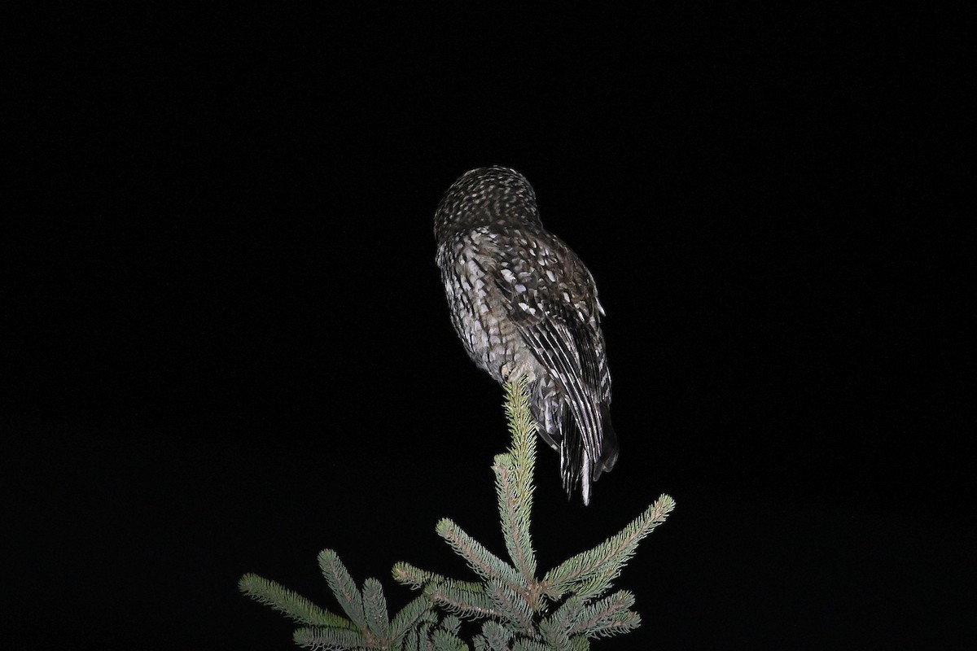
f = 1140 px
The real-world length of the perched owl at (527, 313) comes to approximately 28 cm.
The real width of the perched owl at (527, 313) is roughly 12 cm.
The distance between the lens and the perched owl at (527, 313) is 91 cm.
